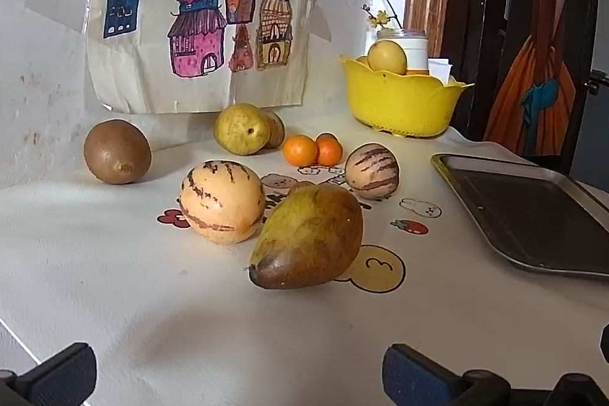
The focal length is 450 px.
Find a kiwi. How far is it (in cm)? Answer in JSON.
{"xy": [115, 147], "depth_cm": 33.7}
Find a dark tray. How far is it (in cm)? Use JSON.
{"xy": [536, 216], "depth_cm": 39.1}
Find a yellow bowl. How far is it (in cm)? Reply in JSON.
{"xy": [414, 106], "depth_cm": 59.2}
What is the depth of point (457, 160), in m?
0.524
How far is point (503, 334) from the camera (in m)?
0.220
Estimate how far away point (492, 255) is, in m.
0.308
